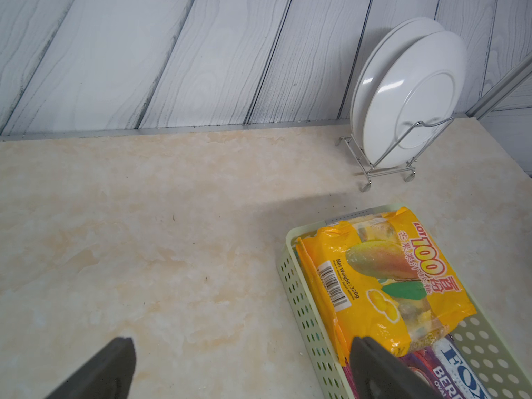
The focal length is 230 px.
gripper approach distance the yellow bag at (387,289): 0.121 m
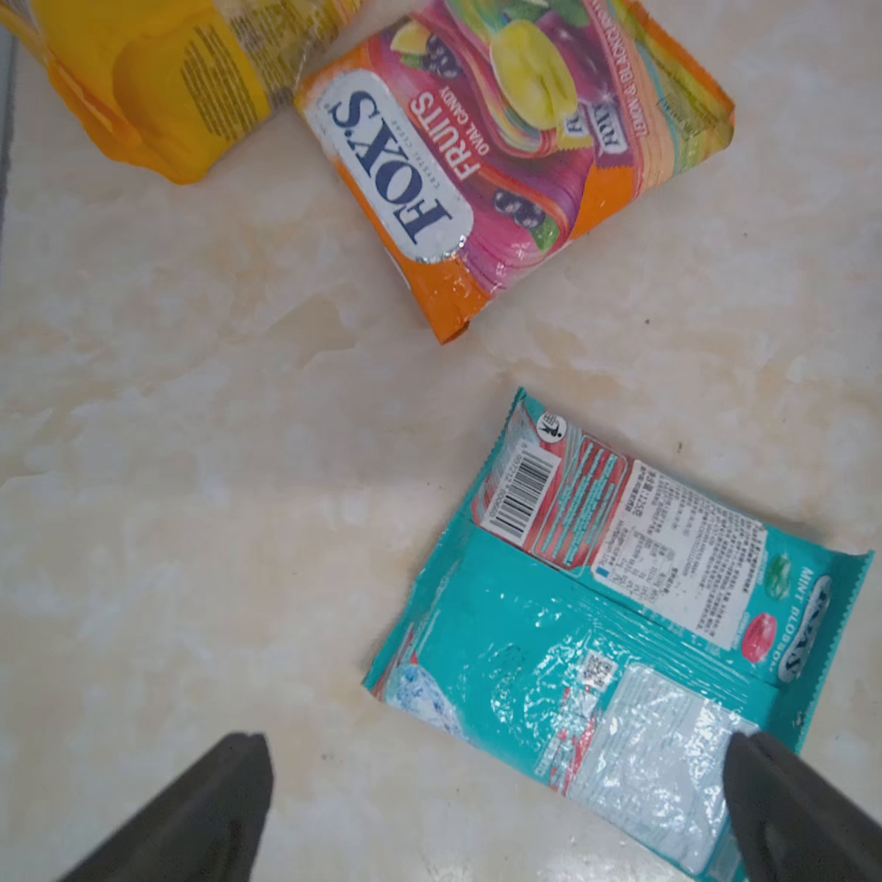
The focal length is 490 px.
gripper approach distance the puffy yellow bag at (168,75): 0.175 m
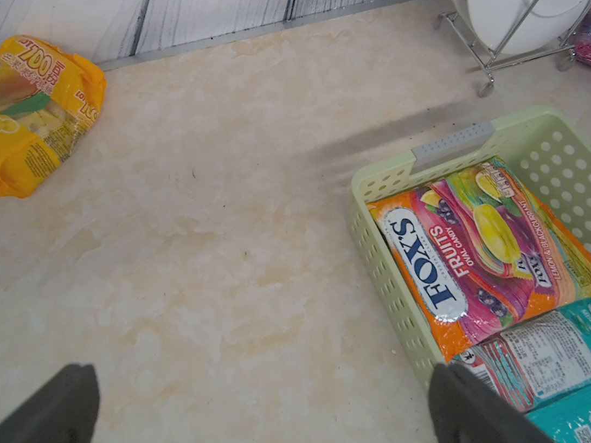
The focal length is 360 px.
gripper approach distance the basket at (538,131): 0.258 m
